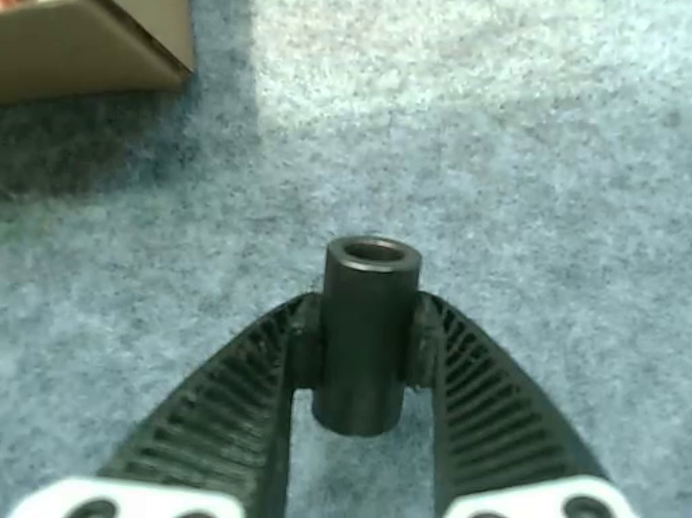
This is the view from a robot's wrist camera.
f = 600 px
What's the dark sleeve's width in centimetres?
1.7 centimeters
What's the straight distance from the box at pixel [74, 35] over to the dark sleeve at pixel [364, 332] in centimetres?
8.0 centimeters
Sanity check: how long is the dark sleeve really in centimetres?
3.9 centimeters
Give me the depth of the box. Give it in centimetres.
11.8 centimeters
